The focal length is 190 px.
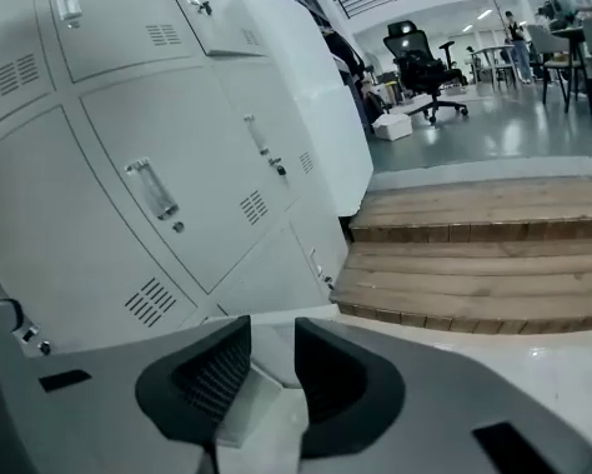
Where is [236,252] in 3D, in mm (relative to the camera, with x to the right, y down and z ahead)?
(-134, 36, 414)

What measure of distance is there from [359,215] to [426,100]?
219.4cm

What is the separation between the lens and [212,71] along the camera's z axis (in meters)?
0.326

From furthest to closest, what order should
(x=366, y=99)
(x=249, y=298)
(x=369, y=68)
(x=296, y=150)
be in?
(x=369, y=68), (x=366, y=99), (x=296, y=150), (x=249, y=298)

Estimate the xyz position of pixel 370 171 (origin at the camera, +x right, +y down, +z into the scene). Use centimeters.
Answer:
(45.5, -38.2, 107.9)

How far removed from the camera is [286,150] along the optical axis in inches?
21.80

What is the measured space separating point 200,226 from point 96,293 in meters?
0.218

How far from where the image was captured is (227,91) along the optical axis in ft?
1.203

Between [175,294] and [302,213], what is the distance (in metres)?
0.450

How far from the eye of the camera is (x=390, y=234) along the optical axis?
0.891 metres

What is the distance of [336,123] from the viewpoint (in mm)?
726

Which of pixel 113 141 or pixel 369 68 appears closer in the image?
pixel 113 141

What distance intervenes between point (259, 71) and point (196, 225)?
1.654ft

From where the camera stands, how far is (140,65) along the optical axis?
0.197m

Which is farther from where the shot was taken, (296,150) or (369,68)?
(369,68)

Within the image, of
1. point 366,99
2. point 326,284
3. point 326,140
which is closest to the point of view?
point 326,140

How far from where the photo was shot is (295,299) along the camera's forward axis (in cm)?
60.4

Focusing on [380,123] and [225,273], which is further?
[380,123]

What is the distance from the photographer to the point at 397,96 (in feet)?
11.733

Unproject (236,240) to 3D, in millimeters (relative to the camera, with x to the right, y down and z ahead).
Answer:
(-134, 10, 413)

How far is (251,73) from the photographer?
42.3 cm

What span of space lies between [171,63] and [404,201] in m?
1.118

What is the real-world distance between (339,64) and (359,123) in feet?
2.470
